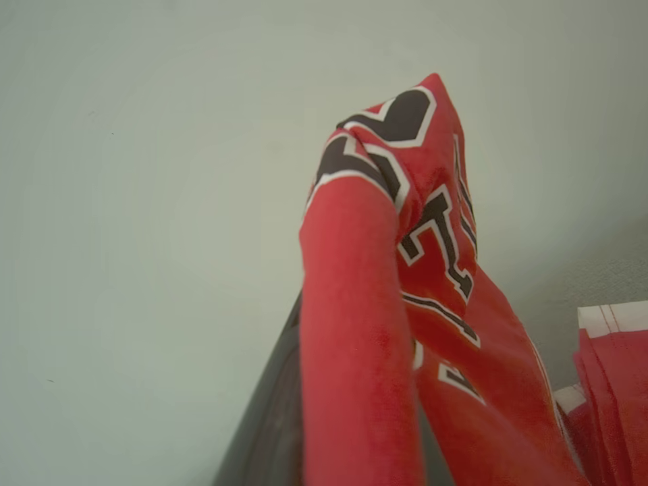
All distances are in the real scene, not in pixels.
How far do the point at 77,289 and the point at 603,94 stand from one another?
2.083 ft

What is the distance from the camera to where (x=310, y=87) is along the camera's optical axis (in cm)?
34.1

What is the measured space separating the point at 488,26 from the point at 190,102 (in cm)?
29.9

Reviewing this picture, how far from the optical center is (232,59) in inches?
13.63

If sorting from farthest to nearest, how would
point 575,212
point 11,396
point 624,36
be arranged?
point 11,396
point 575,212
point 624,36

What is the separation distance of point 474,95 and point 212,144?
0.275m

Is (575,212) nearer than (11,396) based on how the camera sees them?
Yes

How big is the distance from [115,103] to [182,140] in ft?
0.242

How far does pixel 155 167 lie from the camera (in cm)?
38.4

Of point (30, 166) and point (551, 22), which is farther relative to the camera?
point (30, 166)

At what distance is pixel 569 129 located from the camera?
33.3 cm

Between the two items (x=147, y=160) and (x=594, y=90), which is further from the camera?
(x=147, y=160)

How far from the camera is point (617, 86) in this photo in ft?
0.996

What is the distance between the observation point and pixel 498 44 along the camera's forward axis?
30.9 cm

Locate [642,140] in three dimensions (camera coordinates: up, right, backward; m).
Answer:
(0.111, 0.340, -0.328)

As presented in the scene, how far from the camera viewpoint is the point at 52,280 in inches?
16.88

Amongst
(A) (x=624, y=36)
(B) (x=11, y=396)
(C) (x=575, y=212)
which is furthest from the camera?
(B) (x=11, y=396)

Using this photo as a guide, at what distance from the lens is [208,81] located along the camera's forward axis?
0.354 m

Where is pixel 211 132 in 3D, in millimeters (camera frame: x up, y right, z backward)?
(116, -118, -368)

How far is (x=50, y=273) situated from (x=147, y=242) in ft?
0.436

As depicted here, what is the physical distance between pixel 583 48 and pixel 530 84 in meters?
0.053

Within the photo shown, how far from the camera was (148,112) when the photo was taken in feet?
1.204

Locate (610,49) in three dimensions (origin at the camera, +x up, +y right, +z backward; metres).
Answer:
(0.183, 0.268, -0.295)
